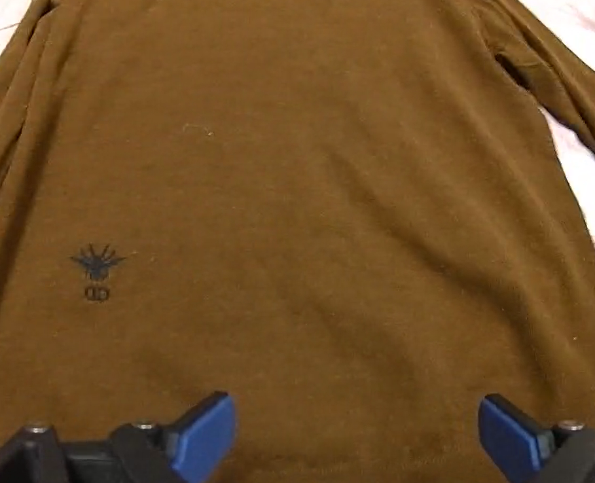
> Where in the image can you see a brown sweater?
(283, 177)
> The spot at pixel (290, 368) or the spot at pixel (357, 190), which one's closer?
The spot at pixel (290, 368)
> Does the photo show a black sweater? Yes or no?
No
